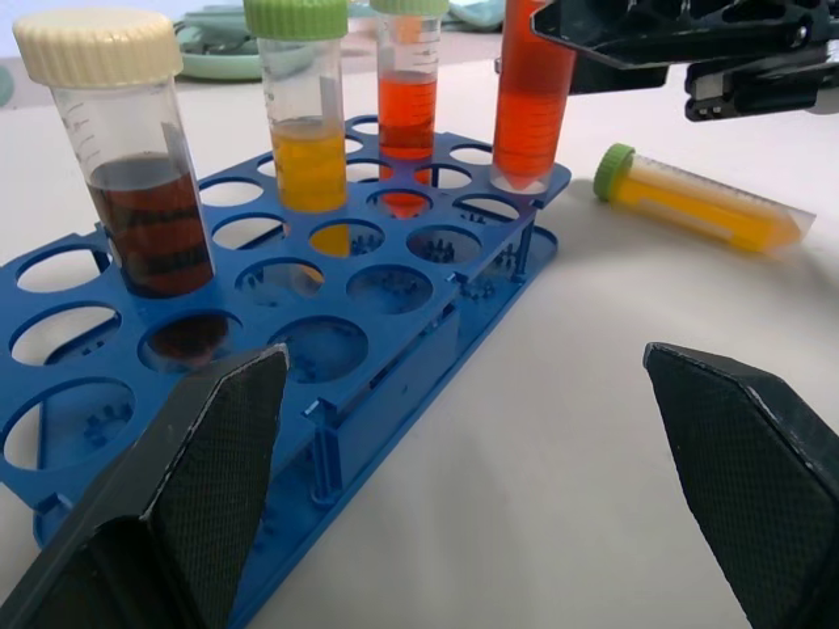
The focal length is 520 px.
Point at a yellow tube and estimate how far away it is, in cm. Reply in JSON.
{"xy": [703, 202], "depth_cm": 29.3}
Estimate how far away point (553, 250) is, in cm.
27.4
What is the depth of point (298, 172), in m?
0.201
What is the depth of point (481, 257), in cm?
18.8
